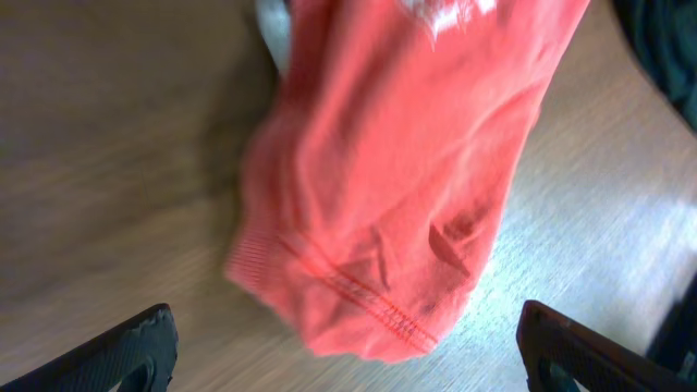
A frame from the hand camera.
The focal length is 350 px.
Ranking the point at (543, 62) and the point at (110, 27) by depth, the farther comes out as the point at (543, 62).
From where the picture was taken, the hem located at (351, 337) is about 139 millimeters away.
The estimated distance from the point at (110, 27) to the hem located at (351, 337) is 149 millimeters.
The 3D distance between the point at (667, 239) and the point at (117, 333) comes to 469 millimeters.
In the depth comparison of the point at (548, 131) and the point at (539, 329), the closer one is the point at (539, 329).
